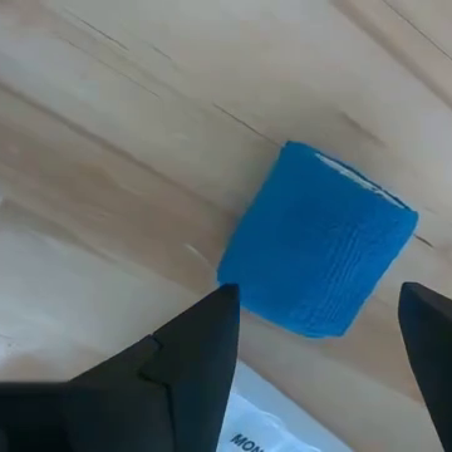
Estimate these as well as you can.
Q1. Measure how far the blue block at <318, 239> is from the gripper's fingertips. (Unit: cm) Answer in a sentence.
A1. The gap from the gripper tips to the blue block at <318, 239> is around 2.1 cm.

